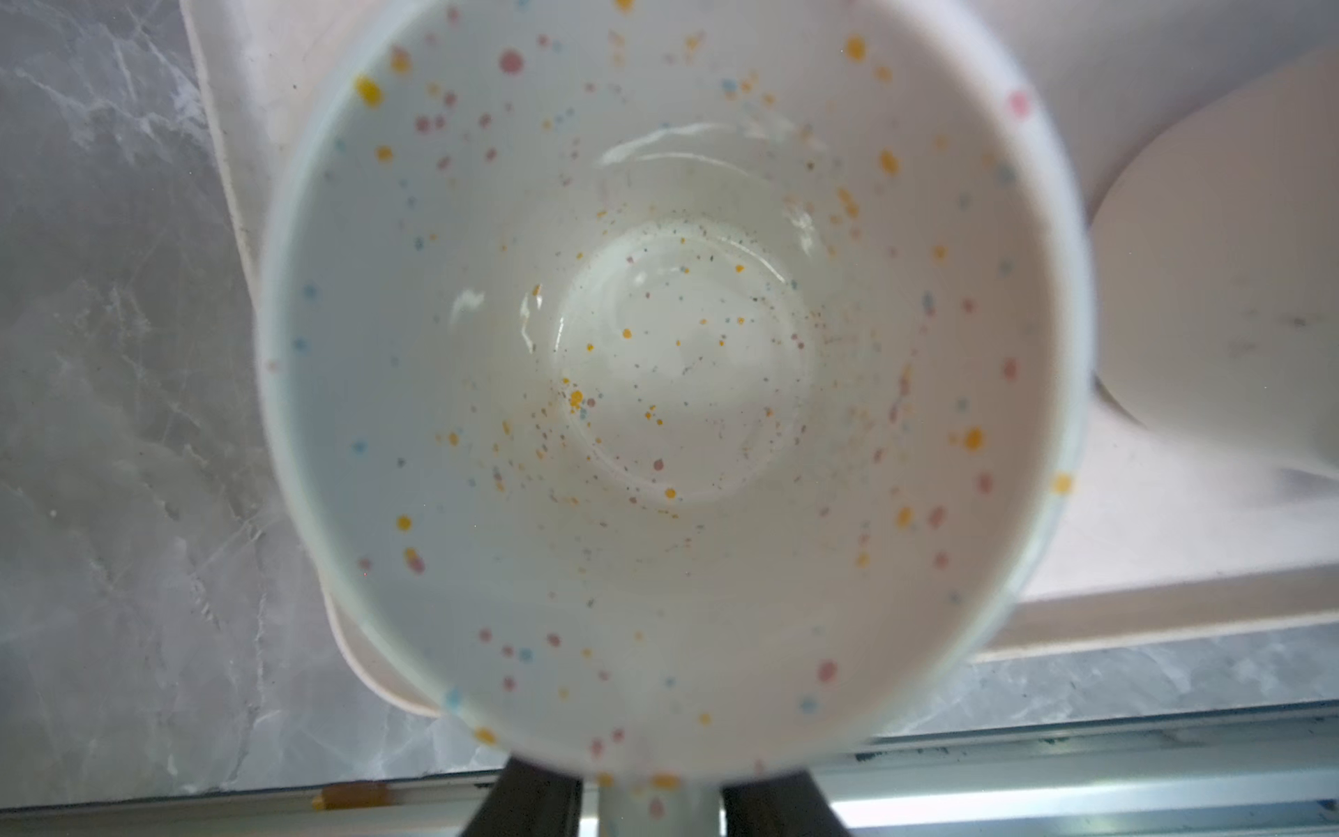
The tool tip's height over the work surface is 58 mm.
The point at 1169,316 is 34 mm above the work surface.
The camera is 147 mm above the work surface.
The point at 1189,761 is 0 mm above the work surface.
